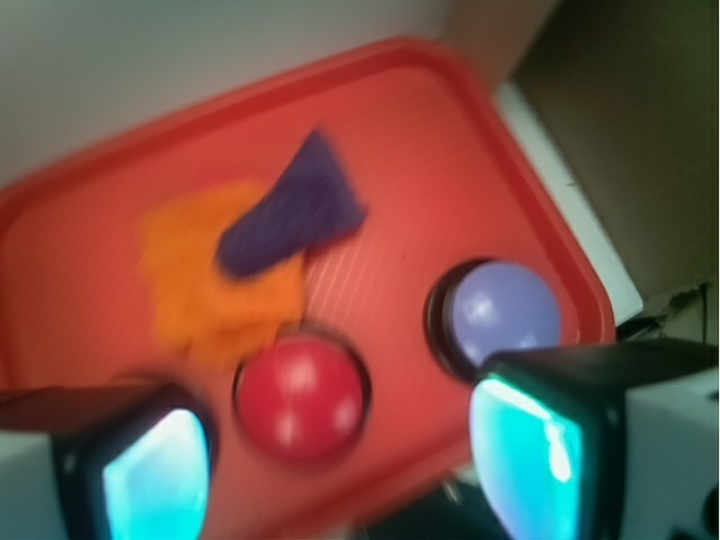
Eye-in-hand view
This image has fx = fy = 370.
> If the gripper is at the image centre, which way, left or right, must it move in the image to reach the orange cloth at 214,317?
Left
> If this photo were mirrored left-to-right, would the purple button at 503,308 then appear to the right of the red button at 300,394?
No
> Placing cropped thumbnails of the purple button at 503,308 and the red button at 300,394 side by side in their original left-to-right order, which would be at the left end, the red button at 300,394 or the purple button at 503,308?
The red button
> If the orange cloth at 214,317 were pushed a little toward the right edge of the frame, would it get farther from the centre?
No
